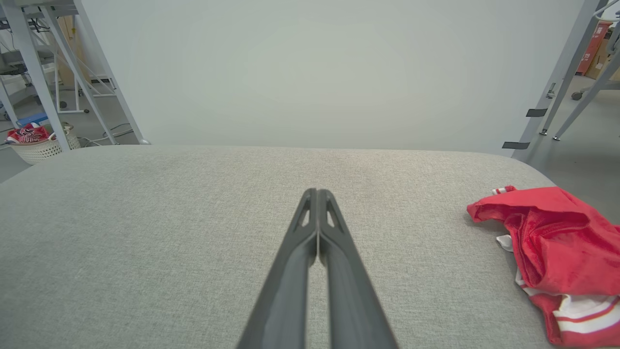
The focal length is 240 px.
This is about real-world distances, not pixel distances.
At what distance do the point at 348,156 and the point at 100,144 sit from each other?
1685mm

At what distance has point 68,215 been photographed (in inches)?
13.42

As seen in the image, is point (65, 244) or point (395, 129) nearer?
point (65, 244)

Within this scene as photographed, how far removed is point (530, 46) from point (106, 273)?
0.853 meters

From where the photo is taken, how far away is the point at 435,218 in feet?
1.018

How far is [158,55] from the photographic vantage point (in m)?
0.655

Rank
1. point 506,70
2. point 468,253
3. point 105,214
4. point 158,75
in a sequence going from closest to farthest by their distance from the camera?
point 468,253 → point 105,214 → point 506,70 → point 158,75

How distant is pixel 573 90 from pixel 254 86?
278.3 cm

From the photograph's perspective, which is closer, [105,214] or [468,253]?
[468,253]

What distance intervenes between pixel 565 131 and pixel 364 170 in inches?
81.82

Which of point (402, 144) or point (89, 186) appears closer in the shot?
point (89, 186)

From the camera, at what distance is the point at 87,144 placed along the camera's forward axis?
57.33 inches

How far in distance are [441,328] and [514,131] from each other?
63.9 cm

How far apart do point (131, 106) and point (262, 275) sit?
0.819 m

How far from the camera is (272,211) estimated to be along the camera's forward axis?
1.073 ft

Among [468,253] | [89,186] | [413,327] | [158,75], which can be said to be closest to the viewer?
[413,327]

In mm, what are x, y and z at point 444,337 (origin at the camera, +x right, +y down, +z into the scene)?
(117, 143, 201)

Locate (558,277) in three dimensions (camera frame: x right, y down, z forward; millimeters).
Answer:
(228, 95, 205)

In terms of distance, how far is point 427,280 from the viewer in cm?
24.1

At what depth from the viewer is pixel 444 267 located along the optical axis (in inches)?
9.91

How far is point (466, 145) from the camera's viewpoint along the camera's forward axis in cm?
65.9

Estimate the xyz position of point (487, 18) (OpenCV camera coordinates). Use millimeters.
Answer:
(379, -328, 487)

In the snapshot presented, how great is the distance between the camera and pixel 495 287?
23.3 cm
